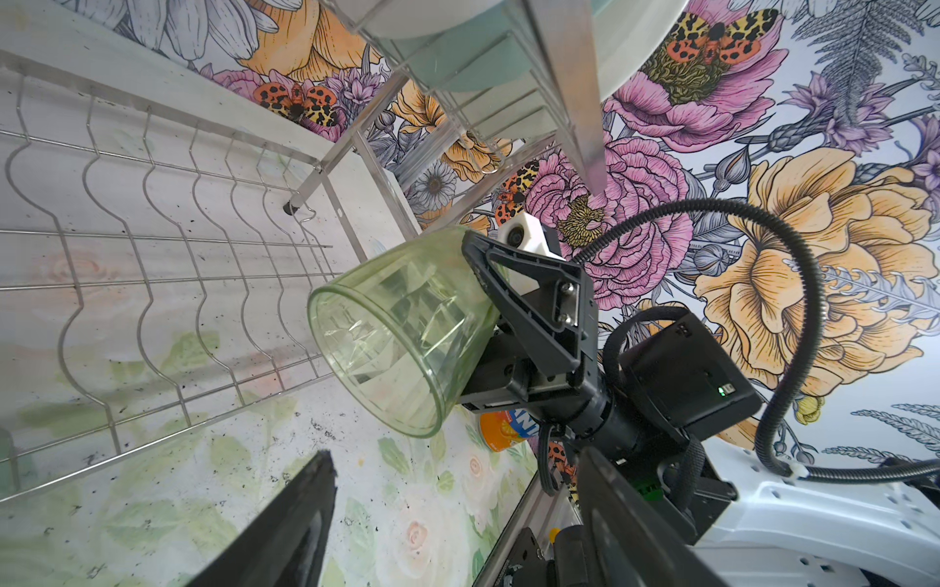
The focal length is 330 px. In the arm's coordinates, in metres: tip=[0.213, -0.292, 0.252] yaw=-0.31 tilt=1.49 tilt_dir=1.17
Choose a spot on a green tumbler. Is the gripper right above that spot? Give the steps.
Green tumbler: at (403, 319)
Going straight down, the gripper lands: below the image
Gap right in the image ~ -0.014 m
Gap up in the image ~ 0.068 m
Image right, in the arm's axes = (cos(yaw), sin(yaw)) = (cos(-0.31), sin(-0.31)) = (0.952, -0.305)
Image up, in the arm's axes = (-sin(yaw), cos(yaw)) = (0.305, 0.952)
Move = gap right * image right + gap up * image up = -0.014 * (0.952, -0.305) + 0.068 * (0.305, 0.952) = (0.007, 0.069) m
Goal = tip + move = (0.213, -0.292) + (0.007, 0.069) = (0.220, -0.223) m
Distance to move = sqrt(0.007**2 + 0.069**2) = 0.069 m
Lined up (within 0.02 m)? 0.069 >= 0.02, so no
